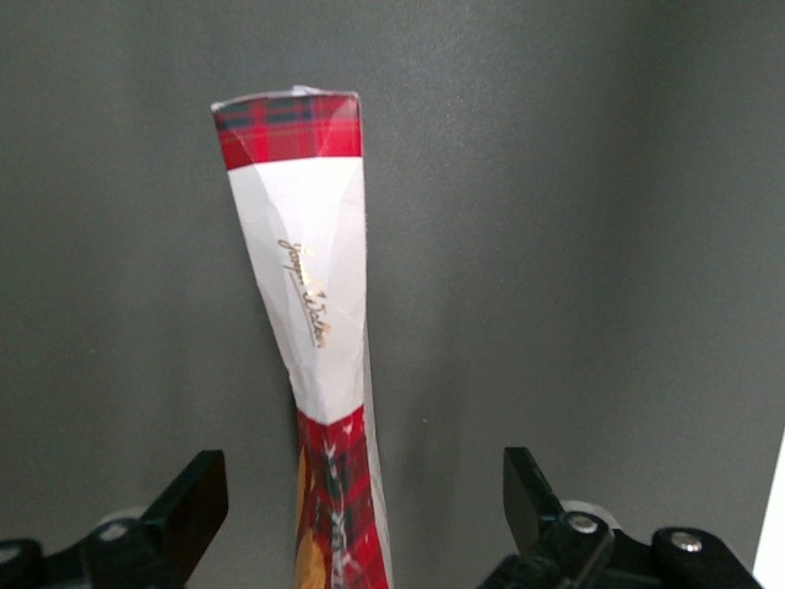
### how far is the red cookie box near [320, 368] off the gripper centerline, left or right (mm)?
left: 10 mm

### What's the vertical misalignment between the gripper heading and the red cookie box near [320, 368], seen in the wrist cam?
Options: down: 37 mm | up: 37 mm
up: 37 mm

